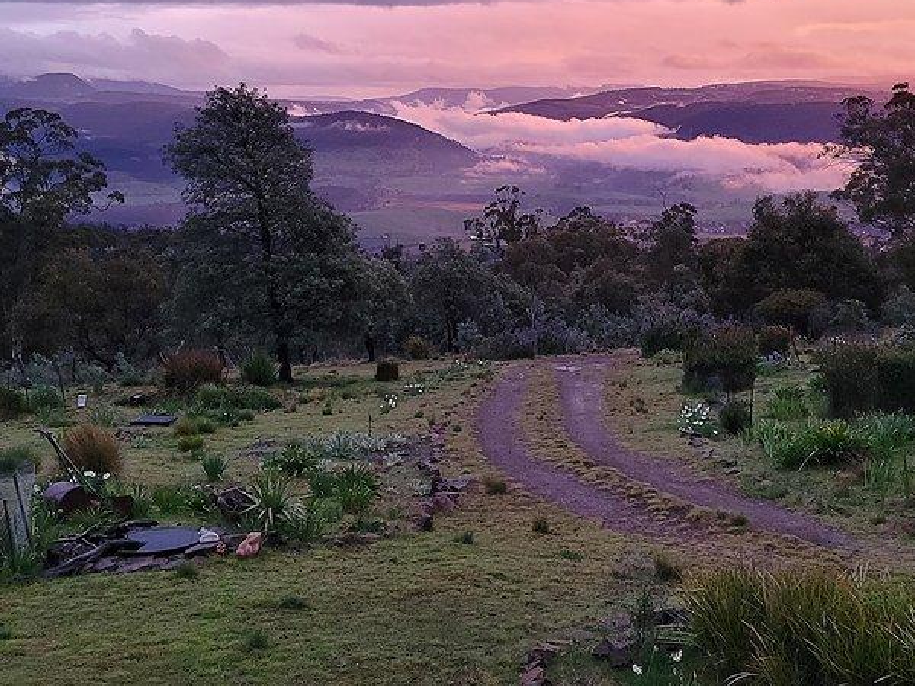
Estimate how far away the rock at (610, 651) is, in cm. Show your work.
Opposite edges: (592, 649), (633, 660)
Real span ≈ 27.9 cm
Span in pixels = √((633 − 592)² + (660 − 649)²) = 42 px
Focal length ≈ 1080 px
Depth = focal length × real span / span in pixels = 1080 × 27.9 / 42 = 717.4 cm
